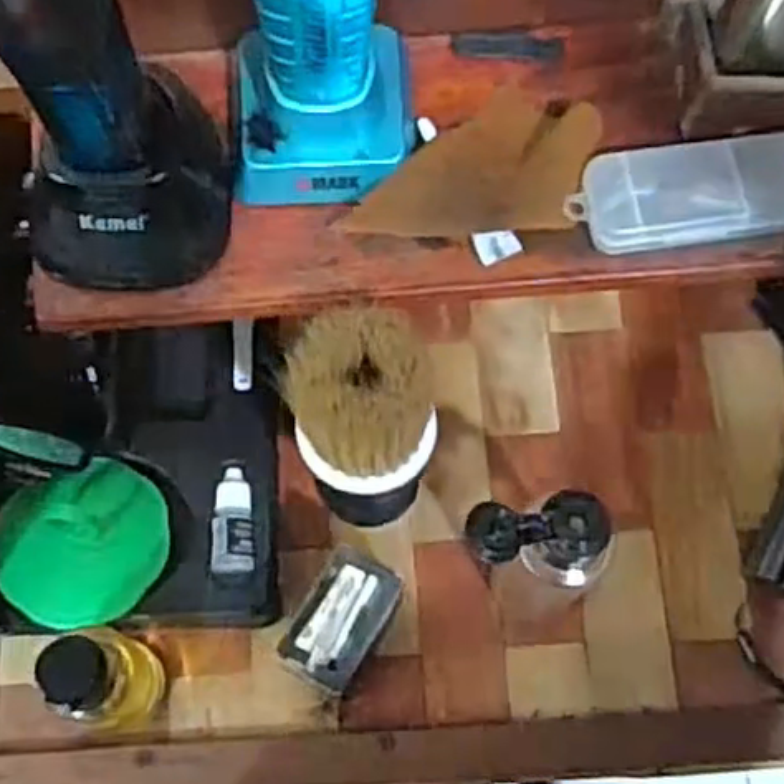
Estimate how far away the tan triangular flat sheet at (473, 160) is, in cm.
41.0
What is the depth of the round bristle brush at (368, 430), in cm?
43.3
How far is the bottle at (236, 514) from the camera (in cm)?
48.3
